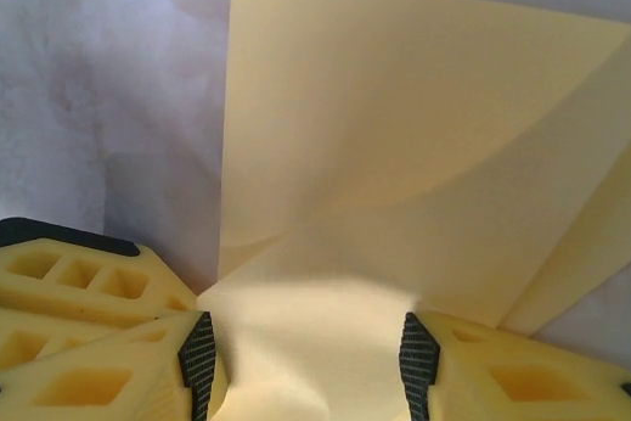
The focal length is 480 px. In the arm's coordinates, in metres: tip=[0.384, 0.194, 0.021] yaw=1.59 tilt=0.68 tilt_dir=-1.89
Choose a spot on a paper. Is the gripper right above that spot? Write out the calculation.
Paper: at (421, 139)
Going straight down, the gripper lands at: (339, 312)
Offset right in the image ≈ 0.016 m
Offset up in the image ≈ 0.040 m
Image right, in the arm's axes = (cos(yaw), sin(yaw)) = (cos(1.59), sin(1.59)) = (-0.019, 1.000)
Image up, in the arm's axes = (-sin(yaw), cos(yaw)) = (-1.000, -0.019)
Move = offset right × image right + offset up × image up = 0.016 × (-0.019, 1.000) + 0.040 × (-1.000, -0.019) = (-0.040, 0.015) m
New position = tip + move = (0.384, 0.194) + (-0.040, 0.015) = (0.344, 0.209) m
Distance to move = √((-0.040)² + 0.015²) = 0.043 m
Lined up (within 0.02 m)? 0.043 ≥ 0.02, so no
